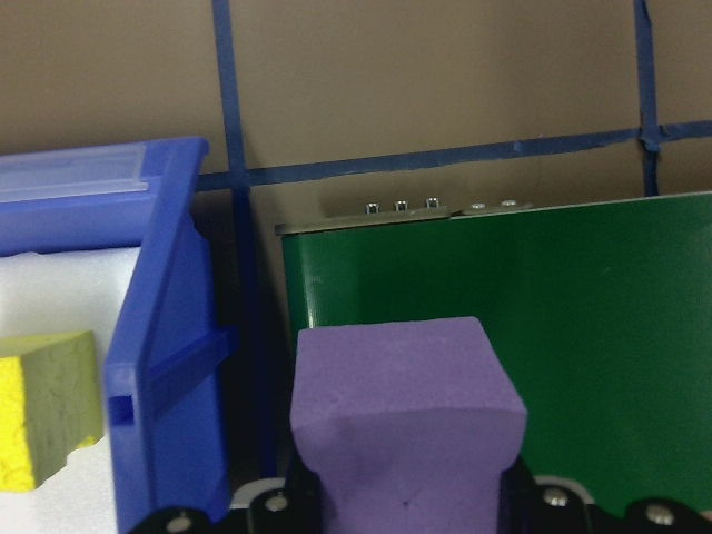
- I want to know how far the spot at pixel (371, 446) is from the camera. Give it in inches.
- That's 4.6 in.
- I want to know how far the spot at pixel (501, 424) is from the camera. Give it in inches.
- That's 4.6 in.
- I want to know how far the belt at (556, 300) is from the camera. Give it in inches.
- That's 9.2 in.
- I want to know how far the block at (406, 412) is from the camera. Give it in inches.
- That's 4.5 in.
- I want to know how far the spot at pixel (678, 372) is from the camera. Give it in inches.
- That's 9.2 in.
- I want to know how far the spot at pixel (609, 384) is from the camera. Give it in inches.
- That's 9.2 in.
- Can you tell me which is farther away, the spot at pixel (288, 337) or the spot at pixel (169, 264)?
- The spot at pixel (288, 337) is the more distant one.
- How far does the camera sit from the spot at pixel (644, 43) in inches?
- 11.7 in, roughly.
